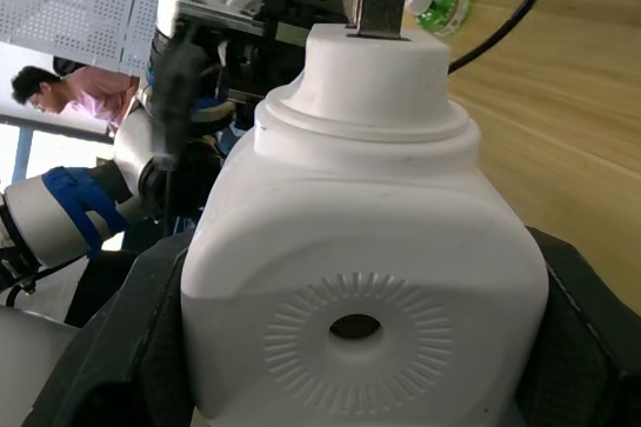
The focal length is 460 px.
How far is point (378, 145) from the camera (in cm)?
6.5
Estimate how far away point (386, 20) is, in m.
0.069
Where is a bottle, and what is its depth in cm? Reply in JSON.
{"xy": [366, 282], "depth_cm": 6.6}
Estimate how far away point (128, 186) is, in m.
0.327
